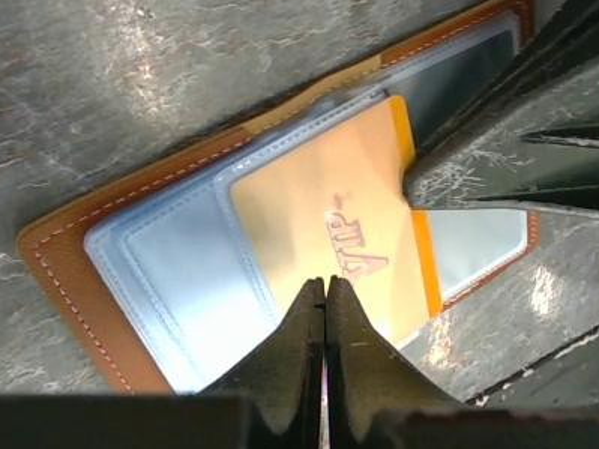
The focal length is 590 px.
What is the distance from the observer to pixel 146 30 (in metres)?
0.13

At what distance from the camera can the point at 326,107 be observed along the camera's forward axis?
15.3cm

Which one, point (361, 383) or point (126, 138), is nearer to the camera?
point (361, 383)

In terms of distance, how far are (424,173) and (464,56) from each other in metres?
0.04

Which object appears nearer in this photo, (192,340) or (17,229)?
(17,229)

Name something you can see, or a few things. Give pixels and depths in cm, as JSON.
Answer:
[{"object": "orange-gold card", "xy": [325, 203], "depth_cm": 16.2}]

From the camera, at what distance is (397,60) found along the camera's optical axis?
0.525 ft

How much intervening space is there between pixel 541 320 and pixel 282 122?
0.18m

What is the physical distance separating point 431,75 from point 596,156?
0.05m

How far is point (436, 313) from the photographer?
0.20 metres

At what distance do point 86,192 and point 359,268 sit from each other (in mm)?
81

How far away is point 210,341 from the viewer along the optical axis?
16.3 centimetres

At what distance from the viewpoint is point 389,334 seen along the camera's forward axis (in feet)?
0.65

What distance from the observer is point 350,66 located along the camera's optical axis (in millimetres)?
157

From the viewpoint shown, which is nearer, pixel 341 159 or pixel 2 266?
pixel 2 266

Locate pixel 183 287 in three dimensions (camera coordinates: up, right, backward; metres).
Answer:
(-0.016, -0.029, -0.152)

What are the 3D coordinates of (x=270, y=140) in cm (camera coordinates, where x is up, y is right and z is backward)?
(2.1, -0.7, -14.7)

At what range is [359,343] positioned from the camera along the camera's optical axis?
10.0cm
